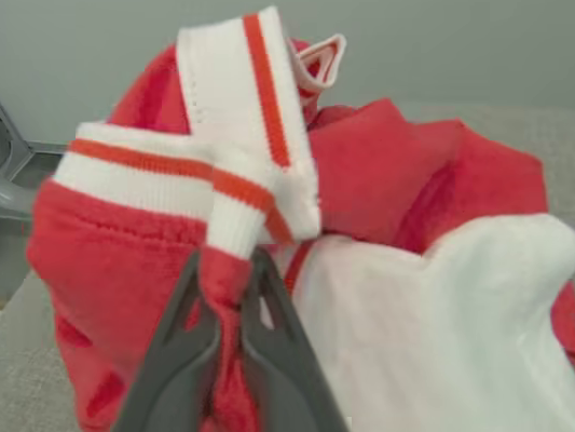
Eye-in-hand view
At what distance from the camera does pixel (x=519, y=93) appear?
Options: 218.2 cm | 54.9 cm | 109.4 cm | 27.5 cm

54.9 cm

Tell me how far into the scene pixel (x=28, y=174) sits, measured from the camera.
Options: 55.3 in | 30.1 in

30.1 in

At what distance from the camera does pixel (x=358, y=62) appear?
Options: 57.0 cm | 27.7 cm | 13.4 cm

57.0 cm

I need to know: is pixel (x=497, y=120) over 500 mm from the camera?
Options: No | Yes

No

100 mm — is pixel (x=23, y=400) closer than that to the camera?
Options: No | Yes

No

